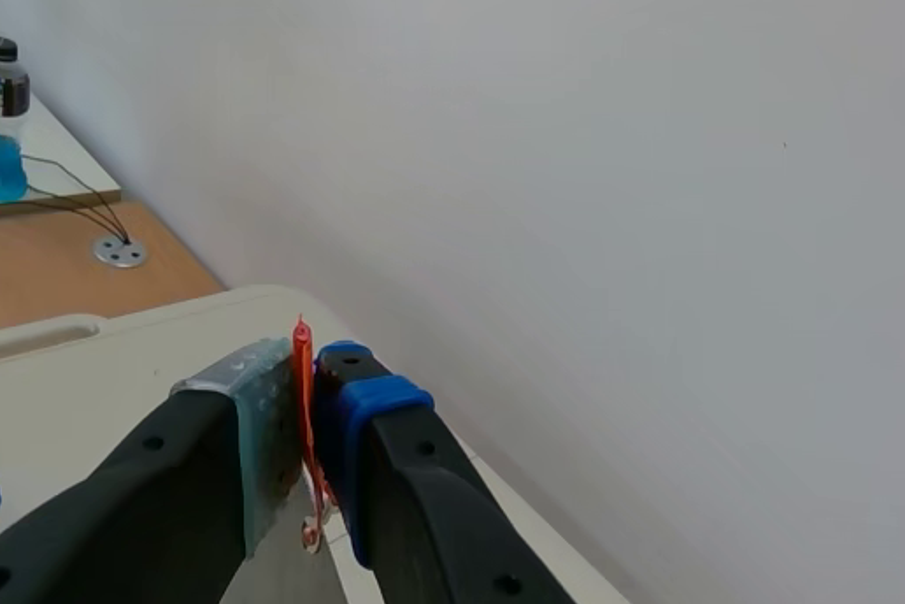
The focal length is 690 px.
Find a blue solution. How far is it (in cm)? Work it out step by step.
Position in the image: (2, 179)
Opposite edges: (1, 136), (1, 201)
Apparent size = 201 - 136 = 65 px
Real size ≈ 9.6 cm
Distance from the camera = focal length * real size / apparent size = 690 * 9.6 / 65 = 101.9 cm
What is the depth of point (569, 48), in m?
0.595
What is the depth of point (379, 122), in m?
0.756
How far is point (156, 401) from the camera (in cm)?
54.3
